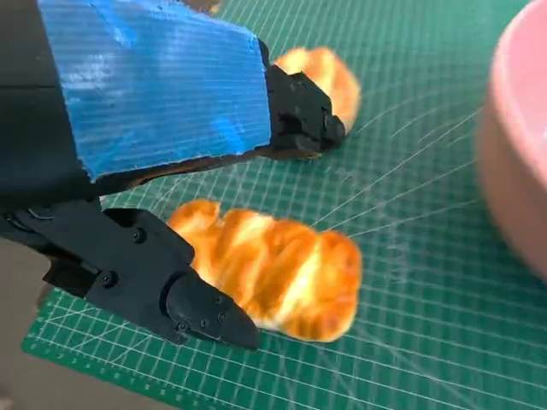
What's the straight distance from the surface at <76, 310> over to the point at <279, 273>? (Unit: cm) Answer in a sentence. As the crow flies, the surface at <76, 310> to the point at <279, 273> is 13.5 centimetres.
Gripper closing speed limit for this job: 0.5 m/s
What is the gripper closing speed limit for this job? 0.5 m/s
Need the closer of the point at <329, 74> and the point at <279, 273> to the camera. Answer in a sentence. From the camera's viewpoint, the closer of the point at <329, 74> and the point at <279, 273> is the point at <279, 273>.
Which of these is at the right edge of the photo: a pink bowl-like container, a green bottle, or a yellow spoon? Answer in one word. Container
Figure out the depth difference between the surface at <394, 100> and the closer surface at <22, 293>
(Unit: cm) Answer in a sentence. The surface at <394, 100> sits deeper in the scene than the surface at <22, 293>, by 5.4 centimetres.
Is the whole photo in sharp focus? No, parts of it are soft and blurry, including the pink object at the right.
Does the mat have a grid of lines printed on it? Yes, it does.
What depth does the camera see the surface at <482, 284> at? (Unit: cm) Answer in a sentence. By my estimate, the surface at <482, 284> is 19.0 centimetres from the camera.
